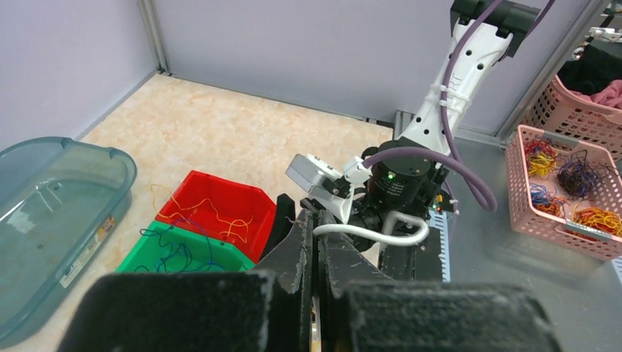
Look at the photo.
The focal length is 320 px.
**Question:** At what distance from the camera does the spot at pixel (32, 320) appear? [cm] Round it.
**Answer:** 44 centimeters

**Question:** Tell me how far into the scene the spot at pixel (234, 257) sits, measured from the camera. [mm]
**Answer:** 503 millimeters

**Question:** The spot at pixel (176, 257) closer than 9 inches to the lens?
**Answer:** Nope

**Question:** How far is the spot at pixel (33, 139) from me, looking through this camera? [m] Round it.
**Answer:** 0.59 meters

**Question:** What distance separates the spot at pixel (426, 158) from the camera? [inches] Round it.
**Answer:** 13 inches

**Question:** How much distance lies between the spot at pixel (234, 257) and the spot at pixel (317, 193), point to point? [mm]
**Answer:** 277 millimeters

